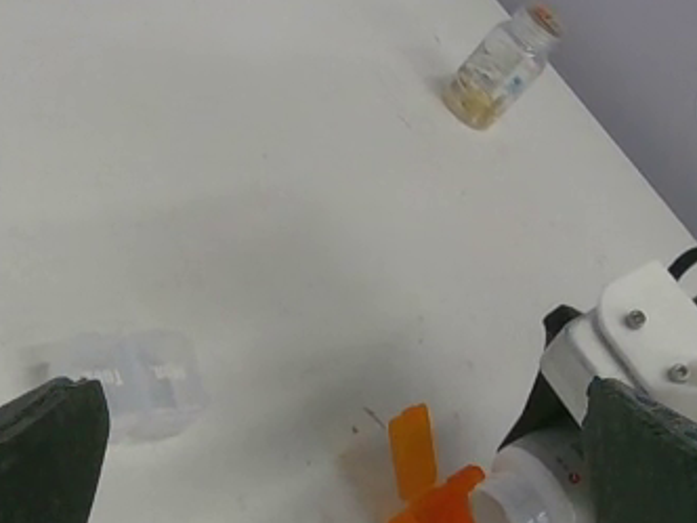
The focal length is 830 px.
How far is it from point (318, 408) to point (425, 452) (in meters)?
0.057

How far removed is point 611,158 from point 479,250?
281mm

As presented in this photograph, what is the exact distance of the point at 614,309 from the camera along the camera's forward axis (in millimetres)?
253

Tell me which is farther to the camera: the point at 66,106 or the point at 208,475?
the point at 66,106

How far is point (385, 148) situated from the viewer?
1.871 ft

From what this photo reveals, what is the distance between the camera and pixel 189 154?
0.456 meters

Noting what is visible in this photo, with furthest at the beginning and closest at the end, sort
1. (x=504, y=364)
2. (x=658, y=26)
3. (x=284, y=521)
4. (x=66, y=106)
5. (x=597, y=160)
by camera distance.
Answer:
(x=658, y=26)
(x=597, y=160)
(x=504, y=364)
(x=66, y=106)
(x=284, y=521)

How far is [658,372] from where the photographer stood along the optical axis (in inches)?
9.49

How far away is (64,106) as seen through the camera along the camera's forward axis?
42.6 cm

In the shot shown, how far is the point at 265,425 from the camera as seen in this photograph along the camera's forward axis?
374 millimetres

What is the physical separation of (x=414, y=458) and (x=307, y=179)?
20.0 centimetres

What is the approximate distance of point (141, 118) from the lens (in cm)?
45.1

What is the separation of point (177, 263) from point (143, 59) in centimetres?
14.8

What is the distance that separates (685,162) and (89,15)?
58.4 cm

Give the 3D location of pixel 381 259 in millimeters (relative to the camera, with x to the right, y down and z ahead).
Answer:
(19, -1, 494)

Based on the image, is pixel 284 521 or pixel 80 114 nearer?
pixel 284 521

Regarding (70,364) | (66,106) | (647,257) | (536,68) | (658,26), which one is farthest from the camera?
(658,26)

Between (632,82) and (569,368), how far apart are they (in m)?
0.646

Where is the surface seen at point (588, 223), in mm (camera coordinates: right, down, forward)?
(195, -30, 671)

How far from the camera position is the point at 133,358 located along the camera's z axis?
332 millimetres

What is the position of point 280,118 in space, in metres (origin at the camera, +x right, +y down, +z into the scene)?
(-0.043, -0.089, 0.522)

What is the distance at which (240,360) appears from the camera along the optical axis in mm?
389

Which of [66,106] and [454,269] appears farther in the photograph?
[454,269]
